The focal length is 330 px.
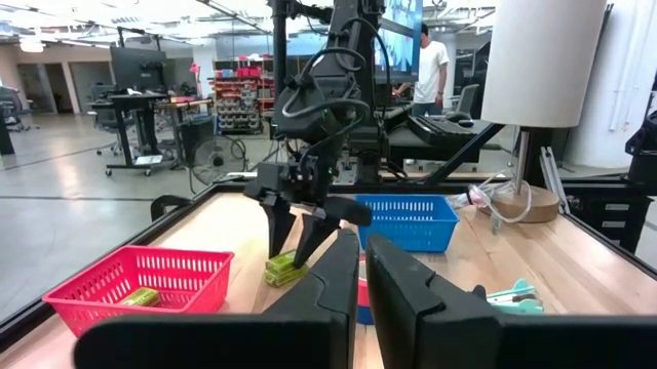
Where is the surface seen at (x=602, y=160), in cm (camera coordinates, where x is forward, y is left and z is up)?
(338.6, -278.9, 27.7)

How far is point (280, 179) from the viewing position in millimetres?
412

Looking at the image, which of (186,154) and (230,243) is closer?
(230,243)

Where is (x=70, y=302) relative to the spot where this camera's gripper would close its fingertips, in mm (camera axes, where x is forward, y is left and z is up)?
(202, 258, -91)

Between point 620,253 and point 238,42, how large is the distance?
4518 millimetres

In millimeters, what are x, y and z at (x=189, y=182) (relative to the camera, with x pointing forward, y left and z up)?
(3154, 1353, 41)

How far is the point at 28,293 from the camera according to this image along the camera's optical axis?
5.335 ft

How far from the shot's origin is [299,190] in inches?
16.60

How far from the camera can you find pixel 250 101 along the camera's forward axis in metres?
4.078

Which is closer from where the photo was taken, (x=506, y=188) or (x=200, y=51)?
(x=506, y=188)

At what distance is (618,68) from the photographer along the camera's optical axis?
314.3 centimetres

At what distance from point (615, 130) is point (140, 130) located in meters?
4.898

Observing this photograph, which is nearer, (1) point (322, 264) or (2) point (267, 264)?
(1) point (322, 264)

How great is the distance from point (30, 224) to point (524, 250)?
10.101 feet

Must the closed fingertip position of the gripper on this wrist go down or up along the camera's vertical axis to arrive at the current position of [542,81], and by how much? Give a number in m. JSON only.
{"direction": "up", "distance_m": 0.197}

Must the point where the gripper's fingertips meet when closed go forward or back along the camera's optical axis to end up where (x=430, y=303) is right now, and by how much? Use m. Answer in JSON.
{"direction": "back", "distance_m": 0.048}

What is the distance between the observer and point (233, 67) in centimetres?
411.4

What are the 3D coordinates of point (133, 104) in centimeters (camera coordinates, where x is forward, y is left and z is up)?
(340.2, 204.0, 86.1)

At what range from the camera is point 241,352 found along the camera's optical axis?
3.6cm

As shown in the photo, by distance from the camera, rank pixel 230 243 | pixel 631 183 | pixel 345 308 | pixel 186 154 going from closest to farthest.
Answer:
pixel 345 308 < pixel 230 243 < pixel 631 183 < pixel 186 154

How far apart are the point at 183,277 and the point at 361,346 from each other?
0.235 m

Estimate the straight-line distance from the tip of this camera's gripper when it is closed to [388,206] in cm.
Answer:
52.1

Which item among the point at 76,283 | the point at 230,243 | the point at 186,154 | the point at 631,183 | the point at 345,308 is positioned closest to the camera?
the point at 345,308

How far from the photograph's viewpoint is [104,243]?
6.855 feet

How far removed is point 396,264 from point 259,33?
4651mm

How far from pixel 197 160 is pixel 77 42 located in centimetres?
258.8

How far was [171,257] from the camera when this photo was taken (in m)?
0.411
